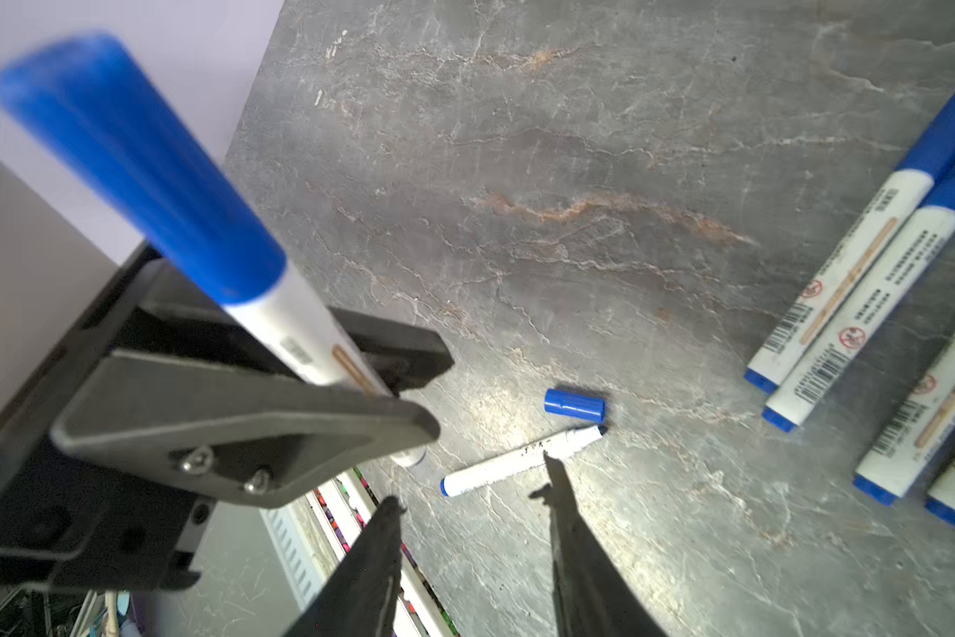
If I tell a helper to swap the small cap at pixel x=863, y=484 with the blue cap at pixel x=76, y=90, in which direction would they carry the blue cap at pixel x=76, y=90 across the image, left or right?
Right
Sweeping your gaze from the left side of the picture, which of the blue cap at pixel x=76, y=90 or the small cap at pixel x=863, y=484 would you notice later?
The small cap
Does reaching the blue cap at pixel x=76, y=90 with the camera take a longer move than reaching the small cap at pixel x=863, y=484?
No
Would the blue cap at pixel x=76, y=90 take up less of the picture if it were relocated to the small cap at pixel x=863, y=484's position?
Yes
